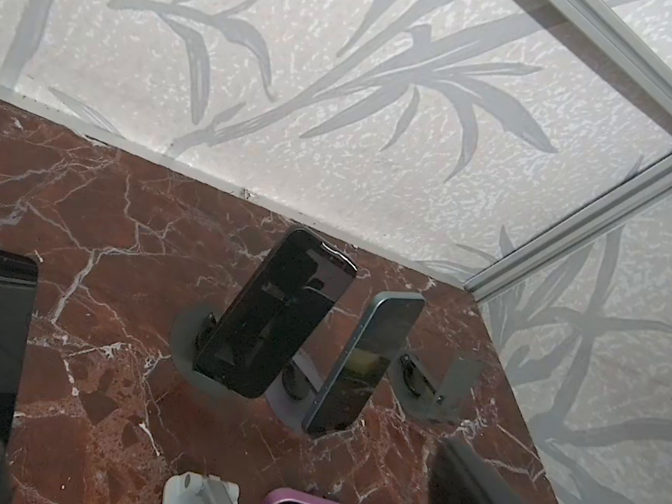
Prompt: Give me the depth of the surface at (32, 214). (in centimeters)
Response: 42.7

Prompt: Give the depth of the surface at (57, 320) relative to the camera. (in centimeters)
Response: 40.3

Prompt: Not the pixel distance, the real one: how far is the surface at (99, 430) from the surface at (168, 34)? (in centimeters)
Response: 35.3

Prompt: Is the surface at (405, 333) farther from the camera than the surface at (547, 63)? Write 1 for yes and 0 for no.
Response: 0

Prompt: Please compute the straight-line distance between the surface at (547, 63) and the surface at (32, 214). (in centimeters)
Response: 59.2

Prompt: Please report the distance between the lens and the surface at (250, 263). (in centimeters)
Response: 60.7

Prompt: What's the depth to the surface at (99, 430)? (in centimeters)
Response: 39.2

